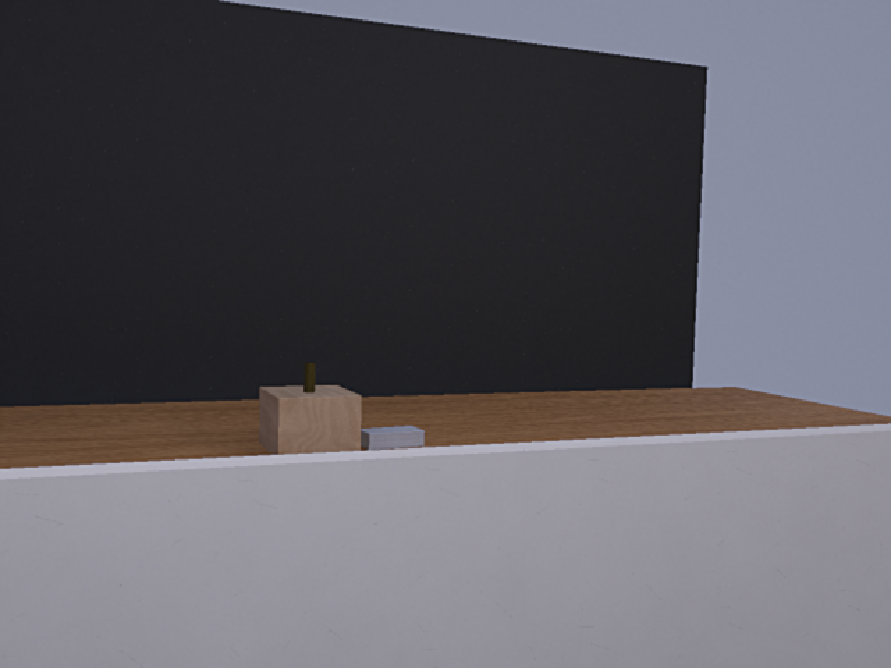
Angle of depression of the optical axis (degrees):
4
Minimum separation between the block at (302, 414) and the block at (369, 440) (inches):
0.5
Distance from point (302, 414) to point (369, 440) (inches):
3.4
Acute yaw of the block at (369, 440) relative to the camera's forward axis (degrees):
62
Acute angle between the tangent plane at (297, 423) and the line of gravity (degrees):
0
